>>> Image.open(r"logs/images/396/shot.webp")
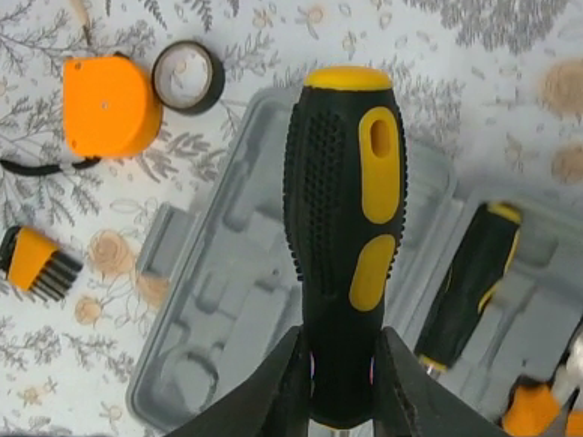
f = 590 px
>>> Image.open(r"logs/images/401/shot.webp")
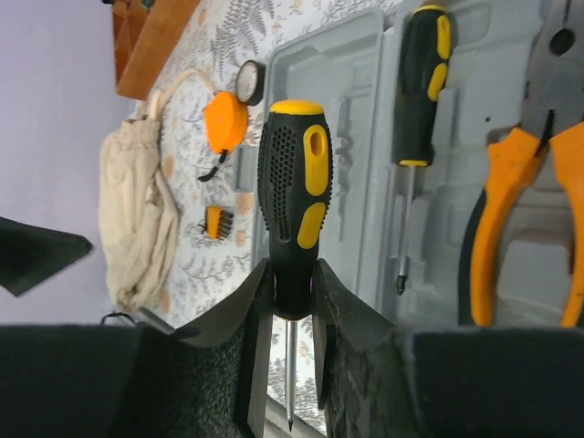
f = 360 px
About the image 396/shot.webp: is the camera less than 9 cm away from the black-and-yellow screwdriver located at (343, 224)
No

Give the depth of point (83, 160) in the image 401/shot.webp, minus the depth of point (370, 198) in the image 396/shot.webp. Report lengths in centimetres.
60.6 cm

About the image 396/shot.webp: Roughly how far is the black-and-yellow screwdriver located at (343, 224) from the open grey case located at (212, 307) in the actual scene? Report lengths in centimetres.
Approx. 23.3 cm

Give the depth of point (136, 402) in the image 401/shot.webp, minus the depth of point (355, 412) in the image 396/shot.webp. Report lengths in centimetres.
-10.6 cm

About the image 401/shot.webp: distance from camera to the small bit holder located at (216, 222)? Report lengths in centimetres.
Approx. 39.8 cm

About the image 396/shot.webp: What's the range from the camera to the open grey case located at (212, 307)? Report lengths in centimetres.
Approx. 33.7 cm

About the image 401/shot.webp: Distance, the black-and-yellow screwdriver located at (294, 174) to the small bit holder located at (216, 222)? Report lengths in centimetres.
Approx. 29.8 cm

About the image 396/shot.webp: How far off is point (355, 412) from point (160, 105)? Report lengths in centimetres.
Approx. 27.4 cm

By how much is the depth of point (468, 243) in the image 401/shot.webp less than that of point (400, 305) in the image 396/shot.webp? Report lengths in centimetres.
11.7 cm

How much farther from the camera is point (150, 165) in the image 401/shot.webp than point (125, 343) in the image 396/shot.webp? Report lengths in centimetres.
18.0 cm

